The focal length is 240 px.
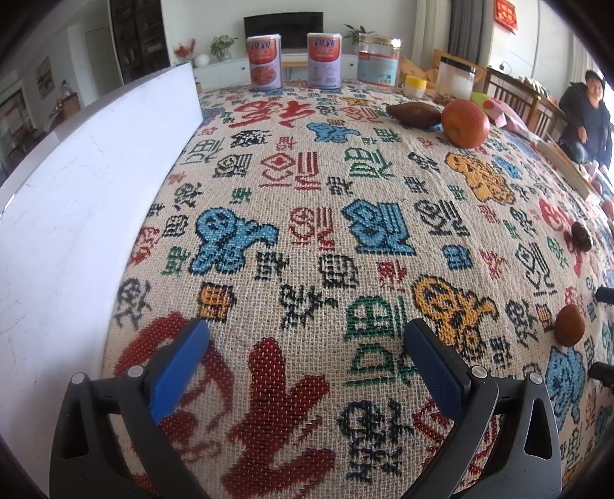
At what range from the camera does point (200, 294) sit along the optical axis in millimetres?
125

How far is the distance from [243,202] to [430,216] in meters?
0.142

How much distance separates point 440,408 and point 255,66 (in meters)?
0.515

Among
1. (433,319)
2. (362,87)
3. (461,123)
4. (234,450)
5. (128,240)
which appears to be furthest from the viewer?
(362,87)

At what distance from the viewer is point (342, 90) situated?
36.7cm

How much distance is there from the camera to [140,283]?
0.129m

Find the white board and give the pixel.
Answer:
(77, 184)

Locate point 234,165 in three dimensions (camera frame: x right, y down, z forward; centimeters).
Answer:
(-6.5, -8.2, 20.4)

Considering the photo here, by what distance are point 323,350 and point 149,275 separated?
4.71 inches

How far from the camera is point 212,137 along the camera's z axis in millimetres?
250

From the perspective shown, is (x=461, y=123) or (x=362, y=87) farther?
(x=362, y=87)

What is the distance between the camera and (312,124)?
260 millimetres

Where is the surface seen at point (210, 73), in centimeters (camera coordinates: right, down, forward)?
(-109.3, -209.7, 200.7)

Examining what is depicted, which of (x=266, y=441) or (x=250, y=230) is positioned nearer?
(x=266, y=441)

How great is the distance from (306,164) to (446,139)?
0.215 metres

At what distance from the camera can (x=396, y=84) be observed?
1.200 ft

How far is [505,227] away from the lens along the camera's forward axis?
154mm

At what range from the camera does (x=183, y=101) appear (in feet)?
0.713
